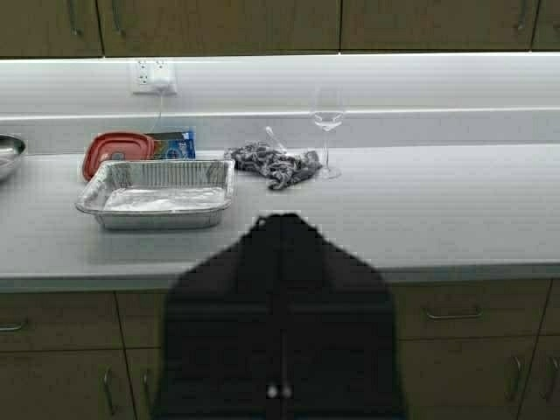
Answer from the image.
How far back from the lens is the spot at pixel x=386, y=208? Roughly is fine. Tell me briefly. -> From the viewpoint of this photo, the spot at pixel x=386, y=208 is 107 centimetres away.
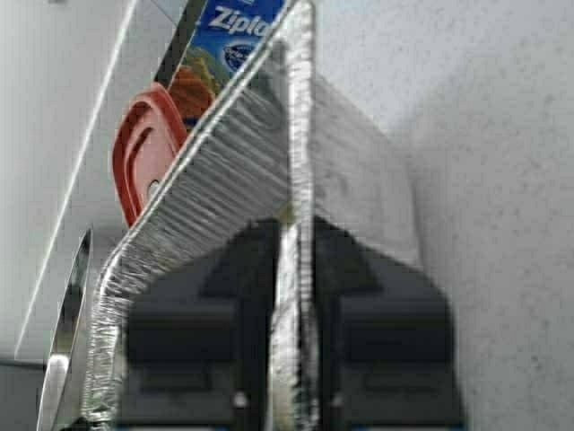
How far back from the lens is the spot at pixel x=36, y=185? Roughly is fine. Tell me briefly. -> From the viewpoint of this photo, the spot at pixel x=36, y=185 is 59 centimetres away.
